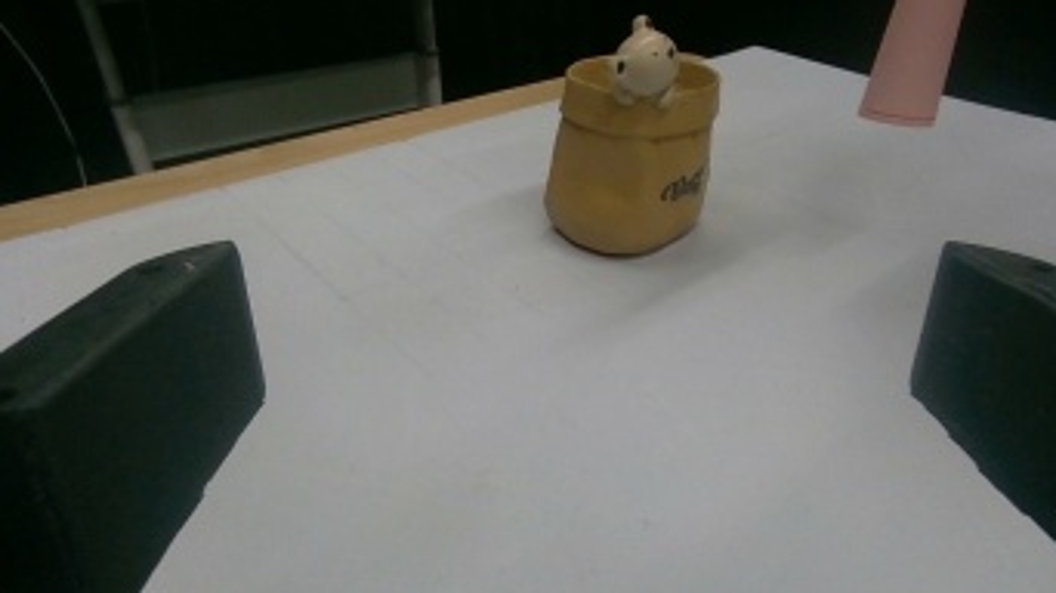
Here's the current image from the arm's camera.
Prompt: The pot width (cm)? Number only.
Response: 7.4

Prompt: Range to the pot (cm)? Number only.
Response: 30.1

